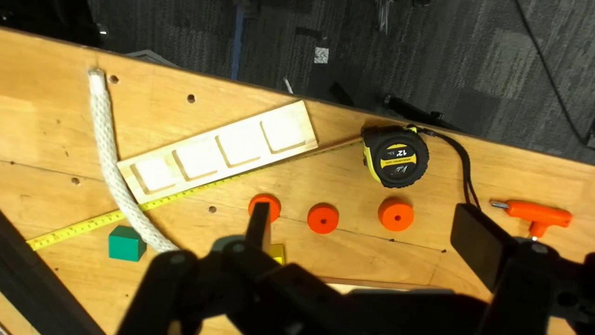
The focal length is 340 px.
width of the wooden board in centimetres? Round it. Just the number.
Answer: 5
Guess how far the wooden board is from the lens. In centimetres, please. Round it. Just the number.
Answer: 37
